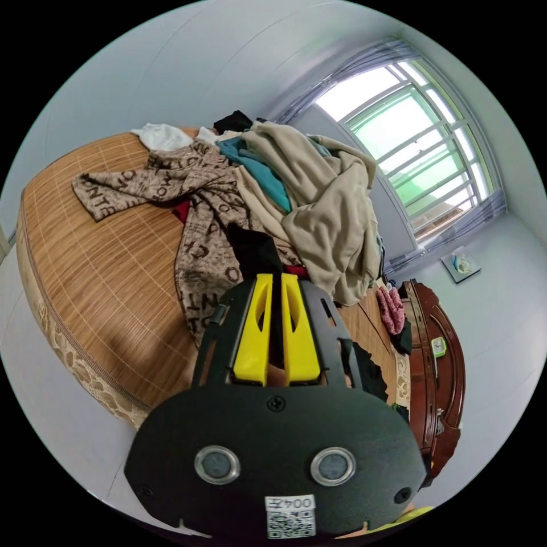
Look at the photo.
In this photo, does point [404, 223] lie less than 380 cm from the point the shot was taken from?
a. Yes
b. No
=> a.
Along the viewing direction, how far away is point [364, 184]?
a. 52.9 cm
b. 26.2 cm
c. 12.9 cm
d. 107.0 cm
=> a.
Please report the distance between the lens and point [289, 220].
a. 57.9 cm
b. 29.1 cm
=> a.
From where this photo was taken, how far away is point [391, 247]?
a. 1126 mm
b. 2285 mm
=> b.
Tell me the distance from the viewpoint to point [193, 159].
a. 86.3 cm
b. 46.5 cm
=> b.
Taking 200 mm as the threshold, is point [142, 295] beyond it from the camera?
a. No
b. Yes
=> b.
